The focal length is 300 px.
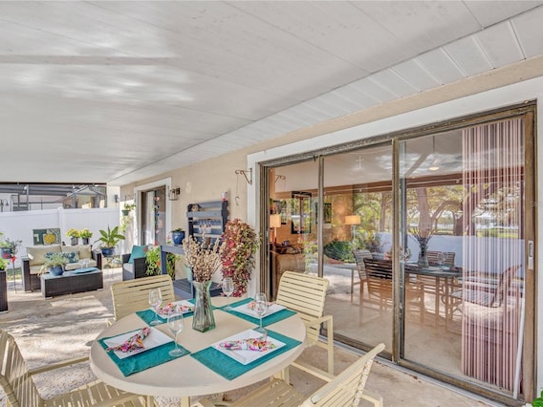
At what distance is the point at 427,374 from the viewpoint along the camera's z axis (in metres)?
2.69

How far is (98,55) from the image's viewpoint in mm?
1866

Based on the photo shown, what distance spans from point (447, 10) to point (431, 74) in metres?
0.77

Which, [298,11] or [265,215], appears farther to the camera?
[265,215]

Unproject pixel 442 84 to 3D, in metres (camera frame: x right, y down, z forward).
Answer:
(1.37, -0.96, 2.51)

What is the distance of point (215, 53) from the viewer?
194cm

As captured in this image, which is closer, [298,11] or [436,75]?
[298,11]

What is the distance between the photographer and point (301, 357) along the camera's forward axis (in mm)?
3012

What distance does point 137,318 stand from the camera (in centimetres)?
211

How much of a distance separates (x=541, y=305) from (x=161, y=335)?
8.10 feet

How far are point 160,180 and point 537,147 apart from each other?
7.12m

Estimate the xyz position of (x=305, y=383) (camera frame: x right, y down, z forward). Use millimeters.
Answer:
(284, 1531, 2594)

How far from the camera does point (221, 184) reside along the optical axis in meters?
5.20

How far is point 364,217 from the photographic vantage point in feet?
12.2

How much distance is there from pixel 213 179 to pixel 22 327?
346 cm

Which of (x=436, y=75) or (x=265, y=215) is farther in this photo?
(x=265, y=215)

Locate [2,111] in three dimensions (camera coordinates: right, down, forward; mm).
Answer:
(-2558, -876, 2769)

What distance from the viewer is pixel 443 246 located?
3.00 meters

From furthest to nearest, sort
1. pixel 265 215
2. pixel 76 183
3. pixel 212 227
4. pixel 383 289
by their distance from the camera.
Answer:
pixel 76 183 > pixel 212 227 > pixel 265 215 > pixel 383 289

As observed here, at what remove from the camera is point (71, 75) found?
2120 millimetres

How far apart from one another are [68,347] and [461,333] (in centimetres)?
408

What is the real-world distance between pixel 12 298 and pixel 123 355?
5662mm

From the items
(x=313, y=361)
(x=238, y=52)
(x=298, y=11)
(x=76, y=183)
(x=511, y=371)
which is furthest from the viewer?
(x=76, y=183)
